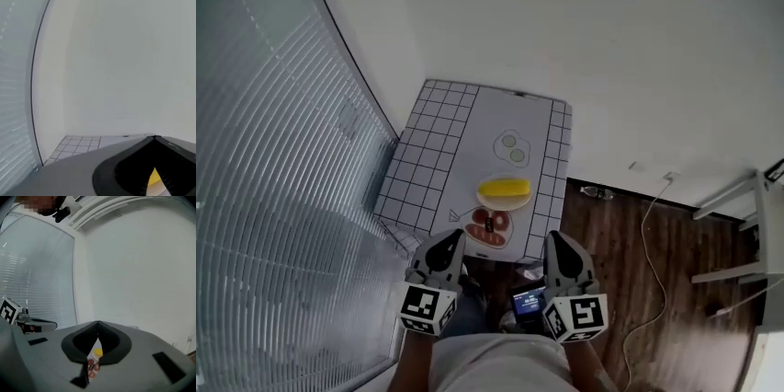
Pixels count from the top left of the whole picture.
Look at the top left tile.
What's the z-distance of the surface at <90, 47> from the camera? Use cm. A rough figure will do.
55 cm
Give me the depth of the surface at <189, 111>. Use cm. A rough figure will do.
53 cm
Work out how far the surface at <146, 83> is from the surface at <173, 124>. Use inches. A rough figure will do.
13 in
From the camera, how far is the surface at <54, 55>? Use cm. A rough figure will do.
57 cm
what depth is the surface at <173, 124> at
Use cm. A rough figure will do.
55 cm
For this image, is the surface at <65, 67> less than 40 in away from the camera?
yes
